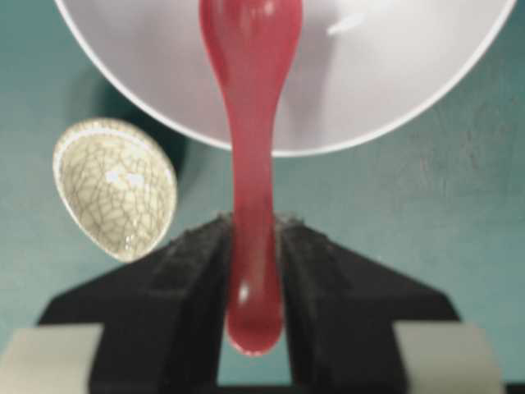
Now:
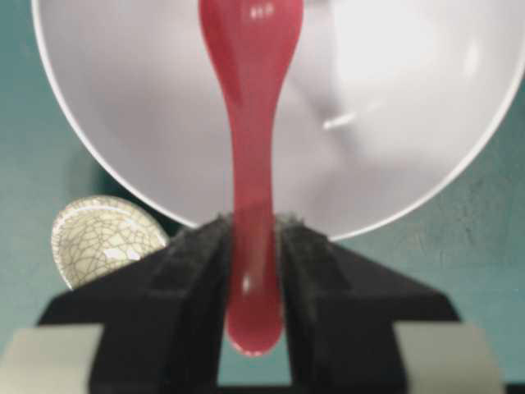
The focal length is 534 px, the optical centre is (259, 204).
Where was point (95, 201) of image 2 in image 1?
[96, 123]
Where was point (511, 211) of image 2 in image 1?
[516, 136]
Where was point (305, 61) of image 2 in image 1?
out of view
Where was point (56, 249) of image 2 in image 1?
[58, 175]
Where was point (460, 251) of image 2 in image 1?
[464, 179]
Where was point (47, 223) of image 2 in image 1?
[49, 154]
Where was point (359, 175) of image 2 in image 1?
[363, 86]
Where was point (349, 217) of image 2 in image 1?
[353, 128]
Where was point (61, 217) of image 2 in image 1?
[62, 141]
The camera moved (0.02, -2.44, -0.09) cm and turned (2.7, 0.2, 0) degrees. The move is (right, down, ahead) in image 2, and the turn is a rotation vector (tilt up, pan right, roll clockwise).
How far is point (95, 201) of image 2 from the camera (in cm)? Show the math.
Match in image 1: (96, 123)
Lens distortion: small
Corrected for the turn = (96, 123) rotated by (-2.7, -0.2, 0) degrees = (95, 149)
Parallax in y = 149 - 201 = -52 px
Pixels from centre = 149 - 204 = -55 px
Depth = (focal length · move down - pixels from centre · move ahead) / parallax = (534 · (-2.44) - (-55) · (-0.09)) / (-52) = (-1302.96 - 4.95) / (-52) = -1307.91 / (-52) = 25.2 cm
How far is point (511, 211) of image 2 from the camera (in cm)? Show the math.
Match in image 1: (516, 136)
Lens distortion: small
Corrected for the turn = (516, 136) rotated by (-2.7, -0.2, 0) degrees = (512, 162)
Parallax in y = 162 - 211 = -49 px
Pixels from centre = 162 - 204 = -42 px
Depth = (focal length · move down - pixels from centre · move ahead) / parallax = (534 · (-2.44) - (-42) · (-0.09)) / (-49) = (-1302.96 - 3.78) / (-49) = -1306.74 / (-49) = 26.7 cm
